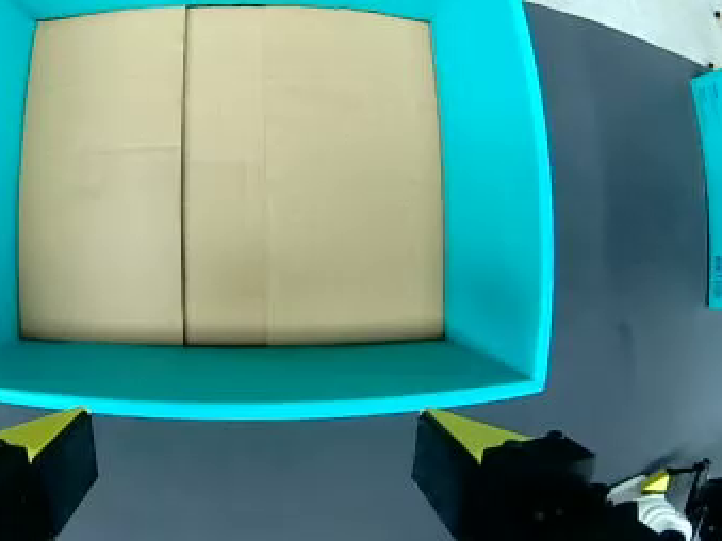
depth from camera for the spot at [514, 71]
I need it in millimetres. Approximately 247mm.
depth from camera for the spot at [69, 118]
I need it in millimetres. Approximately 290mm.
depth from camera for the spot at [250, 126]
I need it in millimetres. Approximately 327mm.
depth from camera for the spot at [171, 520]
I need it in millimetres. Approximately 331mm.
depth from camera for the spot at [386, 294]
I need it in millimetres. Approximately 360mm.
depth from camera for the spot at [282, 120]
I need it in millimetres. Approximately 333mm.
